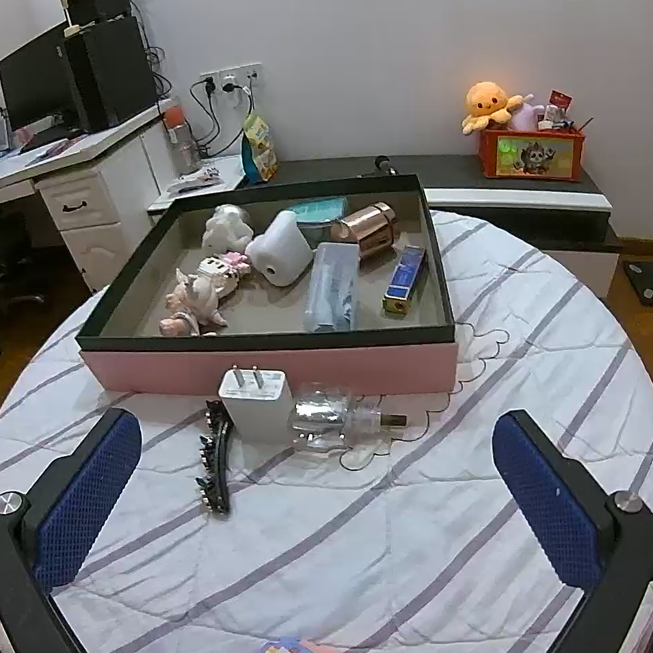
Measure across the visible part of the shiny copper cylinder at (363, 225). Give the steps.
Actual size ~ 4.2 cm
Edge pixels: (357, 211), (375, 253)
Size in pixels = sqrt((375 - 357)**2 + (253 - 211)**2) = 46 px
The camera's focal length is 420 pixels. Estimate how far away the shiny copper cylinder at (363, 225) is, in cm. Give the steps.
Distance from the camera = focal length * actual size / size in pixels = 420 * 4.2 / 46 = 38.3 cm
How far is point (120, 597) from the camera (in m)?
0.18
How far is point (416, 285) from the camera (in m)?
0.36
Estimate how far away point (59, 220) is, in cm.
123.5
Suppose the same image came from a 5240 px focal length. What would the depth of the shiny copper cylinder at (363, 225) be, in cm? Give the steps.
Distance from the camera = focal length * actual size / size in pixels = 5240 * 4.2 / 46 = 478.4 cm
